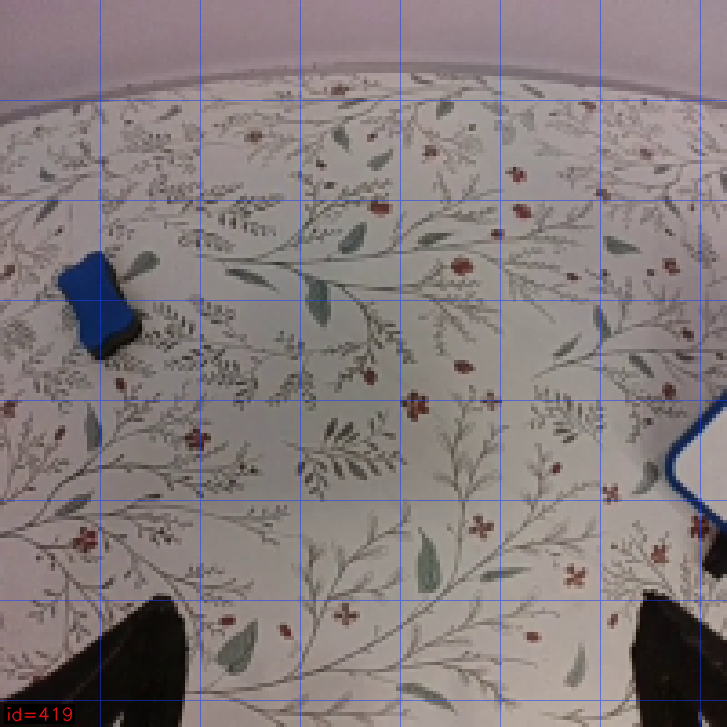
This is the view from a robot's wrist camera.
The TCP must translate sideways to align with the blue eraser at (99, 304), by 194 mm to the left.
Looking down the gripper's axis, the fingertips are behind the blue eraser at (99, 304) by 216 mm.
